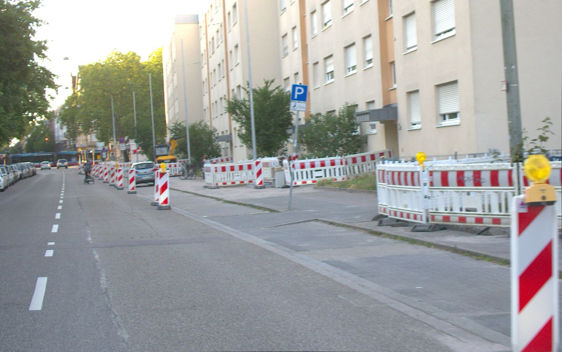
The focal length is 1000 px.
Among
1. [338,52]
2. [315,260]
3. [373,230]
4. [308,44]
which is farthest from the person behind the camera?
[308,44]

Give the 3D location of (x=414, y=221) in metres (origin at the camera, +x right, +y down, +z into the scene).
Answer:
(2.42, 0.86, 17.95)

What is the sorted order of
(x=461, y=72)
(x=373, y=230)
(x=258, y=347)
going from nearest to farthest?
(x=258, y=347) < (x=373, y=230) < (x=461, y=72)

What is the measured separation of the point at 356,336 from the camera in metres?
8.57

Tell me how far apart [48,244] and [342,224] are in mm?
5837

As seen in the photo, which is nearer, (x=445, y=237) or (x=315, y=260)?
(x=315, y=260)

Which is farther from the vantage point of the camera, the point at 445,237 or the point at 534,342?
the point at 445,237

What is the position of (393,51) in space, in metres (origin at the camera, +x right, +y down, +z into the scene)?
(4.59, -4.81, 40.29)

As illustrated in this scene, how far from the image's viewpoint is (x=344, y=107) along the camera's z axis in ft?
163

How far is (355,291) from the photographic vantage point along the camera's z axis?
11205 mm

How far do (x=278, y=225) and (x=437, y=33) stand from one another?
586 inches

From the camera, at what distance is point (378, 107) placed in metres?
43.3

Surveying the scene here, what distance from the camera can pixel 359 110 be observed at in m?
43.5

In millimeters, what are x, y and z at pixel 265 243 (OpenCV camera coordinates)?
(-240, 1239, 17565)

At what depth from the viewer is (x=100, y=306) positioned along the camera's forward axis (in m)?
10.8

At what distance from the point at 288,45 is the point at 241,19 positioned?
6037 millimetres

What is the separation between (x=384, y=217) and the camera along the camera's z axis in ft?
70.9

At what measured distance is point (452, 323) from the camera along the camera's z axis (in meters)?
9.04

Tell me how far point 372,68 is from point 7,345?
118 feet

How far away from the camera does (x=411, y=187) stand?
18.0 metres

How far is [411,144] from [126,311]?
93.1 feet

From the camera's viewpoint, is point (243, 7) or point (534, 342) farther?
point (243, 7)

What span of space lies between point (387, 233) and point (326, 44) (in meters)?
37.2
